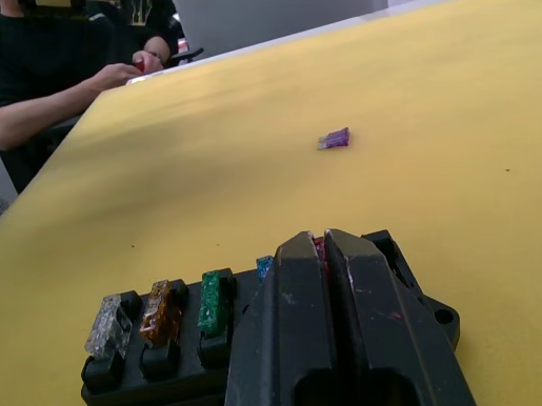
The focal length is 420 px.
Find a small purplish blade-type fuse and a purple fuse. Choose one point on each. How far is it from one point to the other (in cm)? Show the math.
Small purplish blade-type fuse: pixel (111, 330), depth ≈ 11.7 cm
Purple fuse: pixel (336, 139), depth ≈ 23.1 cm
Offset across the image ≈ 10.7 cm
Depth offset = 23.1 − 11.7 = 11.4 cm
Straight-line distance = √(offset across the image² + depth offset²) = √(10.7² + 11.4²) = 15.6 cm
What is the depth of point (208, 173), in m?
0.236
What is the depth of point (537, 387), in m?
0.097
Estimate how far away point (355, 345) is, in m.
0.060
